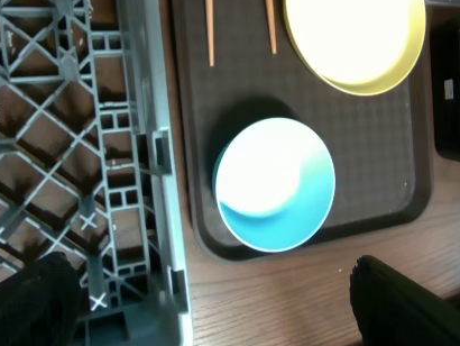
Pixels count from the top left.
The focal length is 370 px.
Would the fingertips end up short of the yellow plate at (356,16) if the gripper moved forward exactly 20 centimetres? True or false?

True

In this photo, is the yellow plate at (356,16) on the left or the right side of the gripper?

Right

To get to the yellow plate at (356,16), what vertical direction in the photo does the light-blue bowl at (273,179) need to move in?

Up

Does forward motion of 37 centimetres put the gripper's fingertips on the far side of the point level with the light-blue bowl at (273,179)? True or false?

True

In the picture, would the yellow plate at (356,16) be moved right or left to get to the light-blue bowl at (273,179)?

Left

